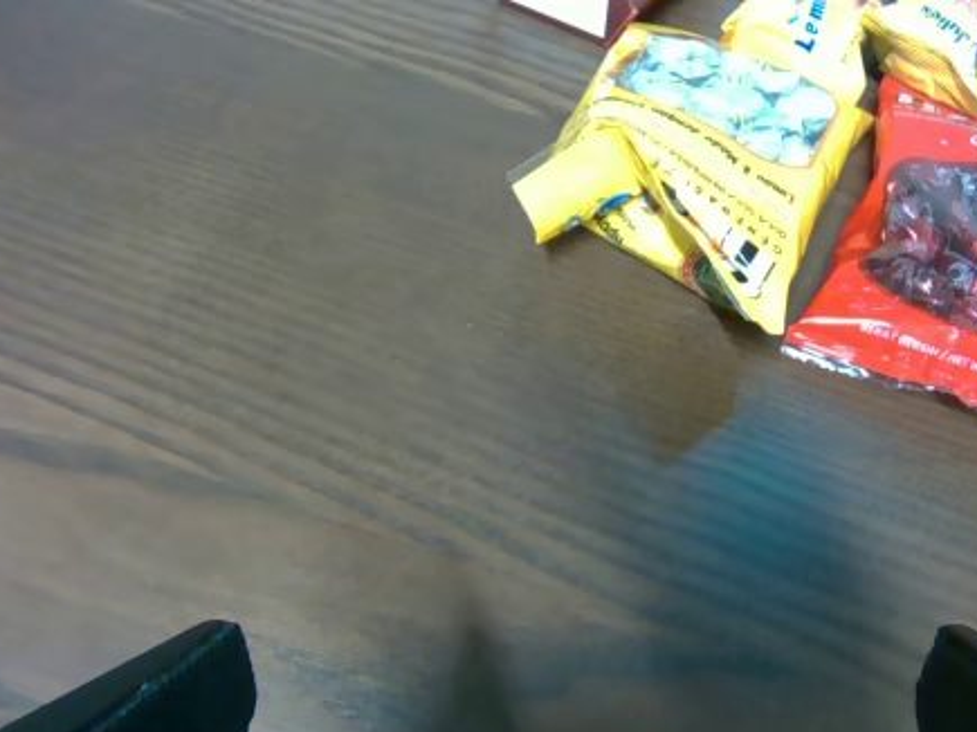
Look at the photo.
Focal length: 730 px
Seen from the gripper's frame, the fingertips reach the red packet at (x=971, y=304) by moving 123 millimetres to the right, 0 millimetres up and 148 millimetres forward.
For a straight-on approach to the yellow packet at (x=692, y=165), shift the end effector 35 millimetres to the right and 40 millimetres up.
Moving straight along its axis, the tool tip reaches the level of the yellow packet at (x=692, y=165) after 161 millimetres.
